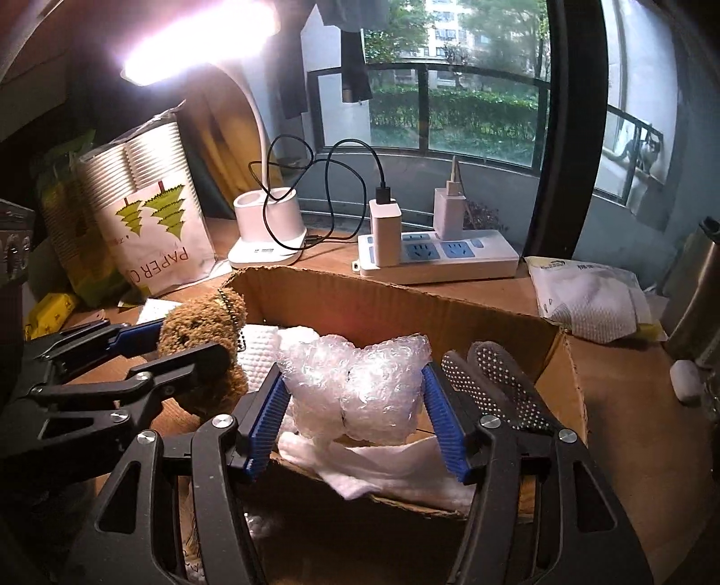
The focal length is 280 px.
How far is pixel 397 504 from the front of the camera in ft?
0.287

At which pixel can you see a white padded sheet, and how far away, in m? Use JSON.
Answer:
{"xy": [382, 468], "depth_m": 0.101}

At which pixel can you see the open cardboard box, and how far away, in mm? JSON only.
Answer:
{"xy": [396, 311], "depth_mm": 199}

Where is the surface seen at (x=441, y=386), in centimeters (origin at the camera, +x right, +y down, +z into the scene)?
(3.3, 3.6, 10.0)

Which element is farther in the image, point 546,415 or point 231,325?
point 231,325

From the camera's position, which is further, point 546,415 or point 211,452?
point 546,415

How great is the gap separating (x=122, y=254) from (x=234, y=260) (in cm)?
15.8

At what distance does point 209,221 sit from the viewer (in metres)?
0.468

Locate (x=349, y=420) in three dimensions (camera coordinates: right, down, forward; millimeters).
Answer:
(-3, 53, 108)

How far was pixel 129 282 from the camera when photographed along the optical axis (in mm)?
288

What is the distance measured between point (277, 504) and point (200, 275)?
294 millimetres

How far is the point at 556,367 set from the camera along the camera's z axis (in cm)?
14.8

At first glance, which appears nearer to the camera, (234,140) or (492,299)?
(492,299)

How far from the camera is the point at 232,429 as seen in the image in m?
0.072

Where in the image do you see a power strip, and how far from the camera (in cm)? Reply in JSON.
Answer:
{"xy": [441, 257], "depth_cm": 29.1}

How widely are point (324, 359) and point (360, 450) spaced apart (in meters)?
0.045

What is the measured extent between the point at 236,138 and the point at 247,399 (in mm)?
366

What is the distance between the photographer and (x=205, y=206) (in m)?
0.455

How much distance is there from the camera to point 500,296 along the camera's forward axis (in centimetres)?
27.4

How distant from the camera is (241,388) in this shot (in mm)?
140
